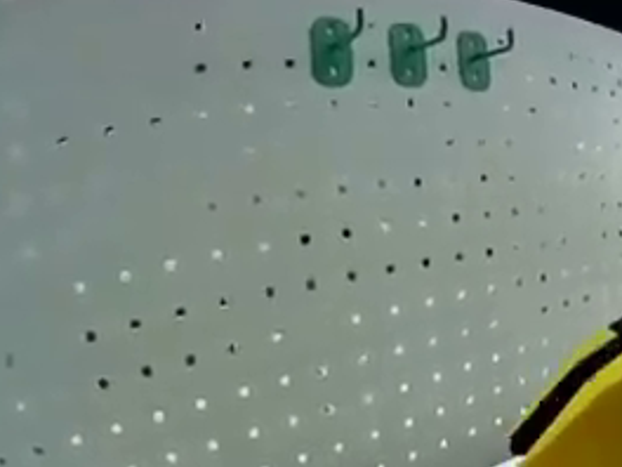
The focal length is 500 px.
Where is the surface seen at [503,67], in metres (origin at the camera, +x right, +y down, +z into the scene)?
(0.129, -0.126, 0.329)

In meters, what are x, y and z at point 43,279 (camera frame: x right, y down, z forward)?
(-0.144, 0.015, 0.238)

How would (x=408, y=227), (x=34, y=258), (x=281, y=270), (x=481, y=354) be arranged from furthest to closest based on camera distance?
(x=481, y=354) → (x=408, y=227) → (x=281, y=270) → (x=34, y=258)

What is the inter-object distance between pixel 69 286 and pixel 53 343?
31 millimetres

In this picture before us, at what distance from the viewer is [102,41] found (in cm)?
24.6

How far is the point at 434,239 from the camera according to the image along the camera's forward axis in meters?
0.31

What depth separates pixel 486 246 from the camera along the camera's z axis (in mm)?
327

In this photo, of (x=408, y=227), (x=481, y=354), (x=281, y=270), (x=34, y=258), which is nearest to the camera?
(x=34, y=258)

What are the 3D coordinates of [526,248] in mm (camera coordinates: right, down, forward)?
(155, 8, 340)

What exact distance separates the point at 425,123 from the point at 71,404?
10.47 inches

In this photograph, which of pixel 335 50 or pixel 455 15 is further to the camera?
pixel 455 15

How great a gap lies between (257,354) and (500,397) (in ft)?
0.61

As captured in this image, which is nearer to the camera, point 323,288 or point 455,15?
point 323,288

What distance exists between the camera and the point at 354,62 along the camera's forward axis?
0.962ft

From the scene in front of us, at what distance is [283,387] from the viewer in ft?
0.92

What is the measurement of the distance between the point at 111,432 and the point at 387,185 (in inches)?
8.45

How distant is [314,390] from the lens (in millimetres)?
288

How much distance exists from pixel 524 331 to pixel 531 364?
0.03 m

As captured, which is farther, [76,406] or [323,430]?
[323,430]

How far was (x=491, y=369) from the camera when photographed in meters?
0.33

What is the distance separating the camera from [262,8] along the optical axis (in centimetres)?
27.4

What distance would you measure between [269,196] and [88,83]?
12.4 cm

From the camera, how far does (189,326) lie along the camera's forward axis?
26.4 cm
